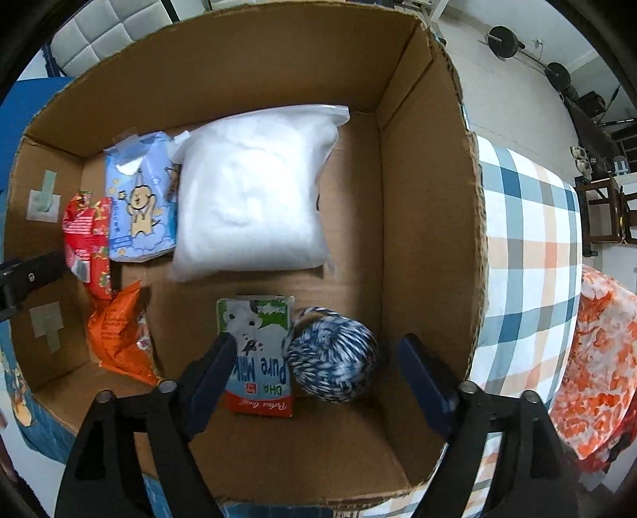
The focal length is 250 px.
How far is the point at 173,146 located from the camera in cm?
13.5

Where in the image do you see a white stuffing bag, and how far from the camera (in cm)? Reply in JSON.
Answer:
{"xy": [251, 191], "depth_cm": 11.7}

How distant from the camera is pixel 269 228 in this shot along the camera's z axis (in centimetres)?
12.0

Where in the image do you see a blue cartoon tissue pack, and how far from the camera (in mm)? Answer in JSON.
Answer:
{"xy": [139, 199], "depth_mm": 135}

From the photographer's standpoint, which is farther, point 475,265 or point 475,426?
point 475,265

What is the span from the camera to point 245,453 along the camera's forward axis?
4.48 inches

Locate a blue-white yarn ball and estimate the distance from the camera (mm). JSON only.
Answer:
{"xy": [333, 355], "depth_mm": 127}

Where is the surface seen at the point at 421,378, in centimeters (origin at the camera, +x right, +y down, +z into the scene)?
(4.0, 4.1, 8.1)

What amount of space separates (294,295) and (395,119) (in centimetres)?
14.1

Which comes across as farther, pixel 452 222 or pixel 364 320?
pixel 364 320

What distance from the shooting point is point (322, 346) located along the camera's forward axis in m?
0.132

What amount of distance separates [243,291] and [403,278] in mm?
112

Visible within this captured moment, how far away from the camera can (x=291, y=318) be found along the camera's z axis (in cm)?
14.7

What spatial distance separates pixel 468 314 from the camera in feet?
0.264

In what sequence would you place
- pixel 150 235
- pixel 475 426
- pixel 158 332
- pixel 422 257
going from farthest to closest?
1. pixel 158 332
2. pixel 150 235
3. pixel 422 257
4. pixel 475 426

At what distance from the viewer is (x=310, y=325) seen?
0.475 feet

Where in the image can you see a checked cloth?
[530, 259]

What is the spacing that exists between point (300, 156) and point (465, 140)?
81 mm

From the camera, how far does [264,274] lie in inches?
6.94

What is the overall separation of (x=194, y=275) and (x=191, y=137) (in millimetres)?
89

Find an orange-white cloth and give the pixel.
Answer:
[597,359]

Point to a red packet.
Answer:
(90, 239)

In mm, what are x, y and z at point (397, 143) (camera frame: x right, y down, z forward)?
(51, -80, 137)
